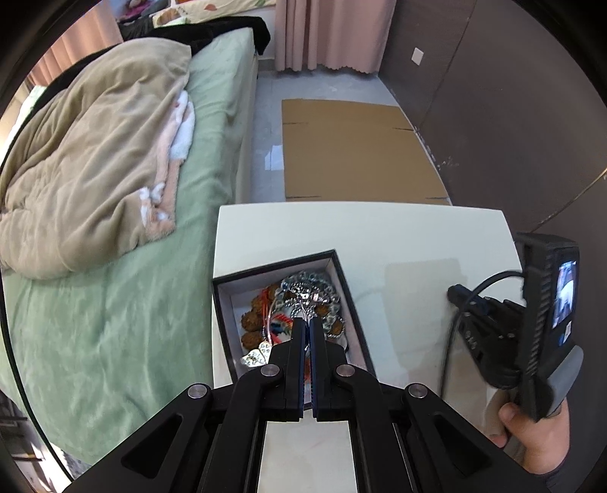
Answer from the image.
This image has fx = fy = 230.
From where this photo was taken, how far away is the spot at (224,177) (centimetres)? 33.9
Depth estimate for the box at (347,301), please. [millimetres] 180
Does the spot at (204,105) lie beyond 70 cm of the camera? no
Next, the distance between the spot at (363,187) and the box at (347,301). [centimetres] 74.1
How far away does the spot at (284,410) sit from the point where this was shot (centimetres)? 6.5
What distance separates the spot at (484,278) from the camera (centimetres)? 24.7
